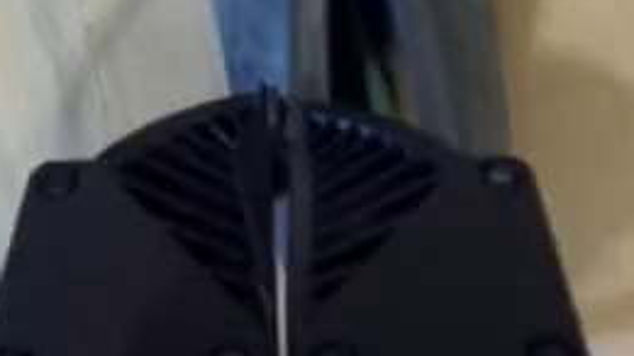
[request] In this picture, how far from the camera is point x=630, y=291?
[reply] about 33.3cm
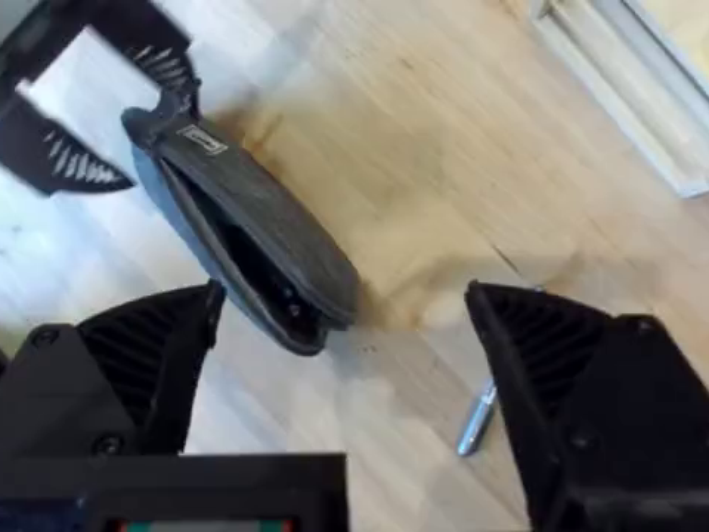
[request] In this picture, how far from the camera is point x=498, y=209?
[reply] about 43.1cm
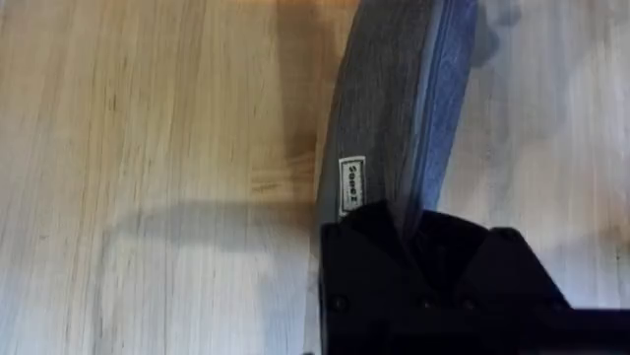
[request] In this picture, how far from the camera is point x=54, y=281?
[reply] about 23.8cm
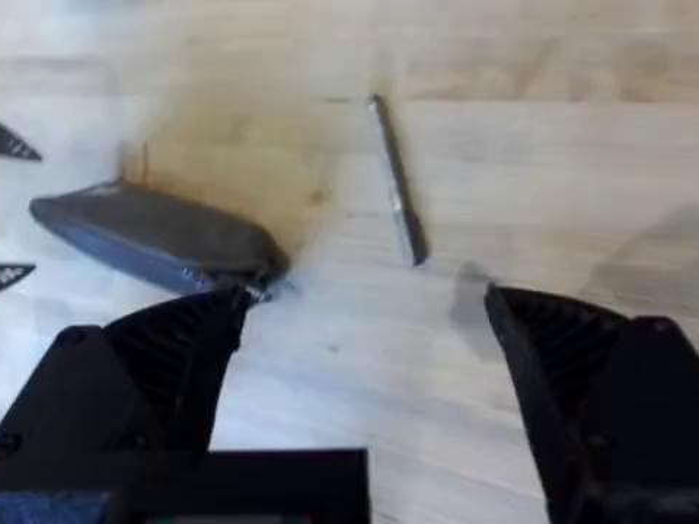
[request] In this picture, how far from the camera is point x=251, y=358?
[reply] about 49.0cm
